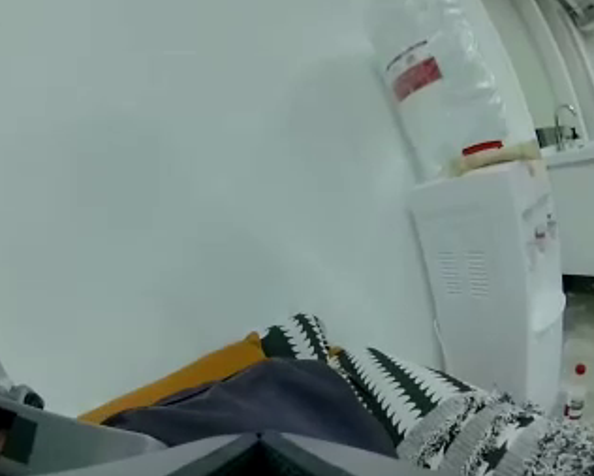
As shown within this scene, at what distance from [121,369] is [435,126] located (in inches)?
35.88

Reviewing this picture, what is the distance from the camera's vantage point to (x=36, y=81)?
0.46 metres

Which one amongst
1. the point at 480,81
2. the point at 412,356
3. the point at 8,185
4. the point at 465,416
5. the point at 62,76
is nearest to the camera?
the point at 465,416

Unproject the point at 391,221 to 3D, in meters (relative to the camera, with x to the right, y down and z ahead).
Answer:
(0.268, -0.052, 0.807)

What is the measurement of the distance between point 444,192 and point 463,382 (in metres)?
0.45

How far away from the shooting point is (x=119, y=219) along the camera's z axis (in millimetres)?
519

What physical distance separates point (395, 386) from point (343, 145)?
23.25 inches

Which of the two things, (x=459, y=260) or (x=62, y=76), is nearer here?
(x=62, y=76)

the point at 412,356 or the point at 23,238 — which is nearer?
the point at 23,238

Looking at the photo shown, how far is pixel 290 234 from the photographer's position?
673mm

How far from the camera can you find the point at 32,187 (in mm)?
446

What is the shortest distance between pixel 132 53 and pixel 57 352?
26.91 inches

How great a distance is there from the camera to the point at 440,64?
60.1cm

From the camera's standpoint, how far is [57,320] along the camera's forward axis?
17.31 inches

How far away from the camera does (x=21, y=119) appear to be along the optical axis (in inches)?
17.41

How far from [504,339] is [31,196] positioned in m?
1.13

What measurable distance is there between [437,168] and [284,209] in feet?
1.42

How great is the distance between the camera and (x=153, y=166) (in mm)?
558

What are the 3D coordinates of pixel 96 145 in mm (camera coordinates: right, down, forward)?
(-406, -209, 511)

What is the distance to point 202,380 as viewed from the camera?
17.14 inches

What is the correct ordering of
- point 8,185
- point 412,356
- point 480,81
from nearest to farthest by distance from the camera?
1. point 8,185
2. point 480,81
3. point 412,356

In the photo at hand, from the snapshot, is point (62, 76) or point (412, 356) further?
point (412, 356)

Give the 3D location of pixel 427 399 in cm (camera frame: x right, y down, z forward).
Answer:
(20.1, 23.0, 36.5)
